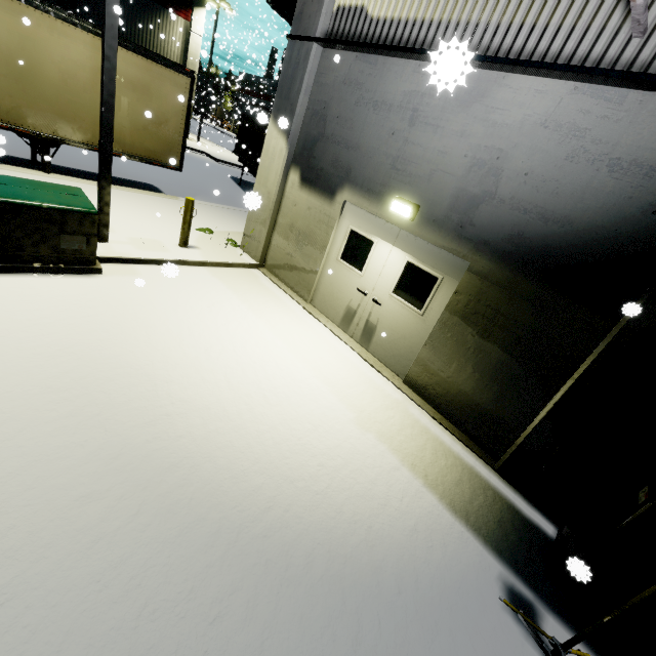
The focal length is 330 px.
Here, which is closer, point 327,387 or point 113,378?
point 113,378

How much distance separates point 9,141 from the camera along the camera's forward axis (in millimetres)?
11273

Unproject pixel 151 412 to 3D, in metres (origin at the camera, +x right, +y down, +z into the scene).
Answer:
(-2.06, 0.98, 3.82)

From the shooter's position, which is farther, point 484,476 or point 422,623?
point 484,476

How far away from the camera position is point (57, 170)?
34.3ft

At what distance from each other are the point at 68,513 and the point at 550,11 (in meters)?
7.66

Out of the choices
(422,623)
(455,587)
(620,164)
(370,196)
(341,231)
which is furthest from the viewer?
(341,231)

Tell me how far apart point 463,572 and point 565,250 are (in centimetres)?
410

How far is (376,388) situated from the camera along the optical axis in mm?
5879

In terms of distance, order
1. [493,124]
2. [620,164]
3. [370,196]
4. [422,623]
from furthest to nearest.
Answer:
[370,196] → [493,124] → [620,164] → [422,623]

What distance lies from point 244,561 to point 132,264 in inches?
236

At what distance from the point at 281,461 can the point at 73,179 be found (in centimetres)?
1034

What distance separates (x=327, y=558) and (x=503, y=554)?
223 centimetres

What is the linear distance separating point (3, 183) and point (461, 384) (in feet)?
25.9

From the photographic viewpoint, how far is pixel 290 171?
786cm

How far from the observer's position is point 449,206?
5.35m

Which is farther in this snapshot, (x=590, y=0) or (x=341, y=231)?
(x=341, y=231)

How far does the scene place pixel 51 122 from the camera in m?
8.37

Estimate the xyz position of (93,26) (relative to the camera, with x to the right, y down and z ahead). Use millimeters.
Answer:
(-5682, -7323, 7957)

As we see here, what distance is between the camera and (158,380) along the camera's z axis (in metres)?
4.26

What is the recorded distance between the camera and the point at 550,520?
458 cm

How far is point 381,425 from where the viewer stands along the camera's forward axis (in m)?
5.05

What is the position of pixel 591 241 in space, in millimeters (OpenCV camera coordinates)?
(3344, -1098, 4156)
